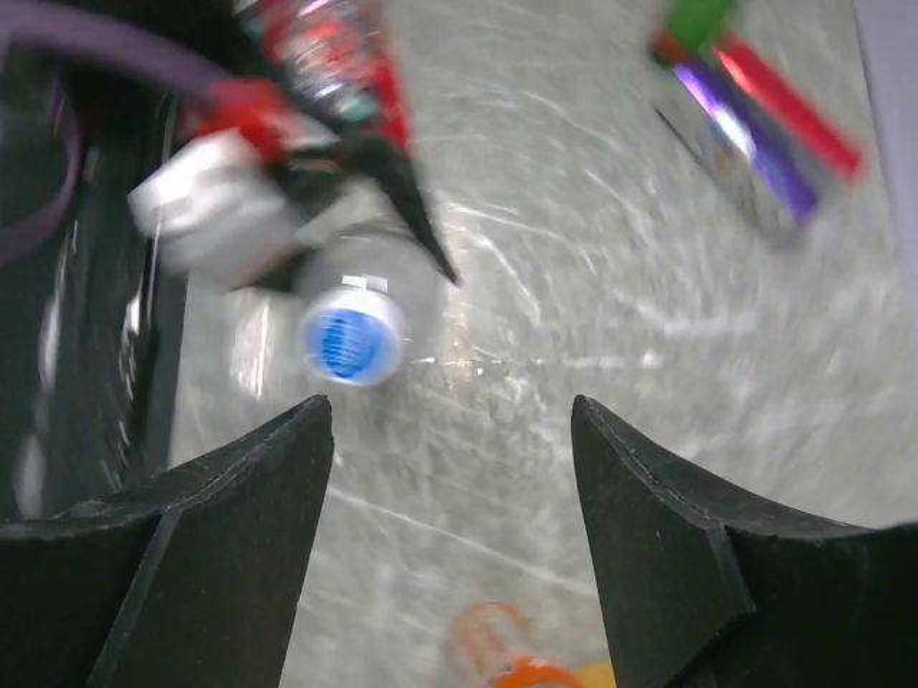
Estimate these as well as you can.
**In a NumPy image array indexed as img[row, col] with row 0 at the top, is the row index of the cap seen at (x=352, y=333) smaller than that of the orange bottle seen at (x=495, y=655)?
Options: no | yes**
yes

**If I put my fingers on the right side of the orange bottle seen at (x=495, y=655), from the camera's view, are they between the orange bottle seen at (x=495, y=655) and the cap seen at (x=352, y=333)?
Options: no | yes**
no

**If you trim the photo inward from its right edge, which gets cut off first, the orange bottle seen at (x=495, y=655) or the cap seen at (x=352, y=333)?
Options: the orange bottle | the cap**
the orange bottle

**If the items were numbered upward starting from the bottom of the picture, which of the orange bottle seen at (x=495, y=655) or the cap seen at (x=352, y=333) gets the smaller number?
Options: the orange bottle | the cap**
the orange bottle

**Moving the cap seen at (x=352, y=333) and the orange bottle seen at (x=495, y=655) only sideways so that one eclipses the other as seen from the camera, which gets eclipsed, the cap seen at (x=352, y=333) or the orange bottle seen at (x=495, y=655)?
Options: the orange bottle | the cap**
the orange bottle

